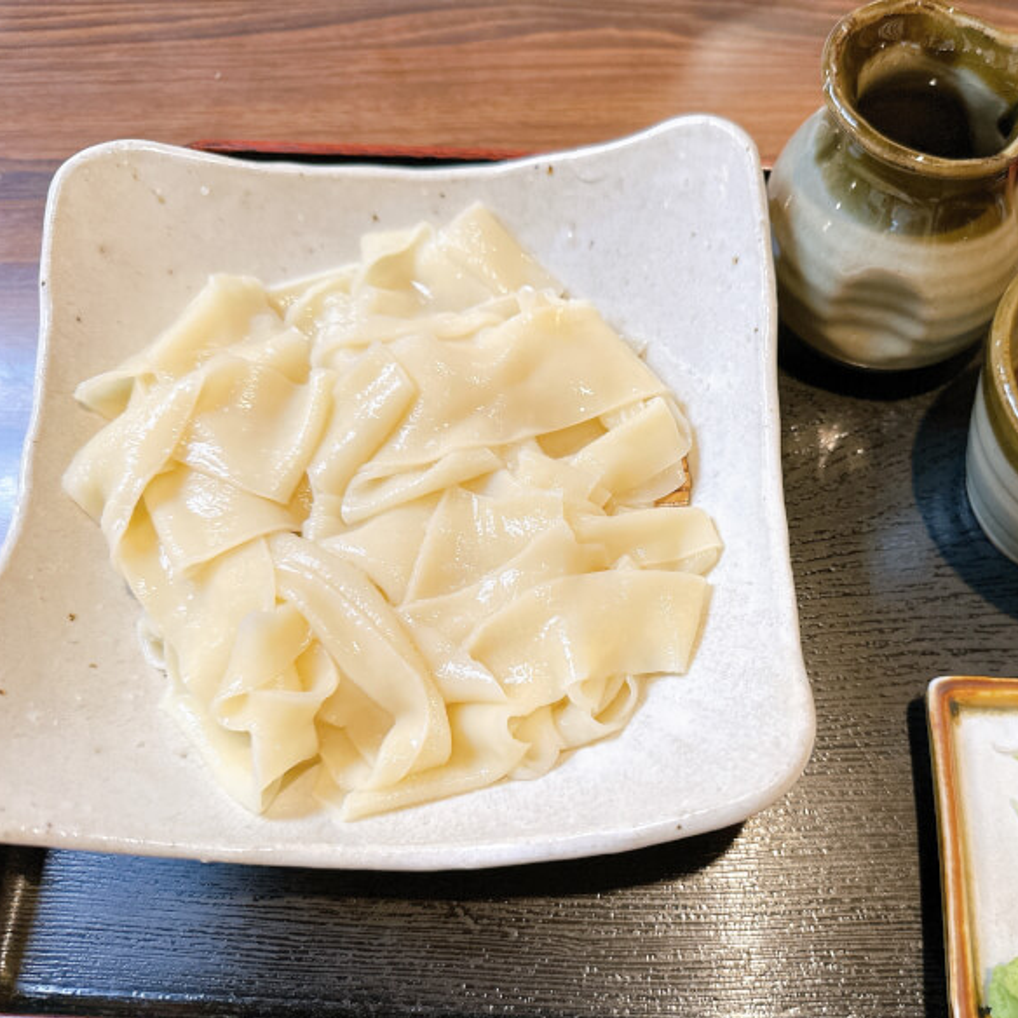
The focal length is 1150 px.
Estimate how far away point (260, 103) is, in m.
0.394
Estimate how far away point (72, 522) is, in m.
0.273
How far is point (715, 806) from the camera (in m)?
0.236
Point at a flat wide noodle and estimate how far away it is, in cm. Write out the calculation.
Location: (400, 520)
Opposite edges: (70, 468), (708, 567)
Size in the image = √((708 - 70)² + (567 - 468)²) = 646 px
Real size ≈ 15.4 cm
Distance from the camera = focal length × real size / size in the image = 1150 × 15.4 / 646 = 27.4 cm
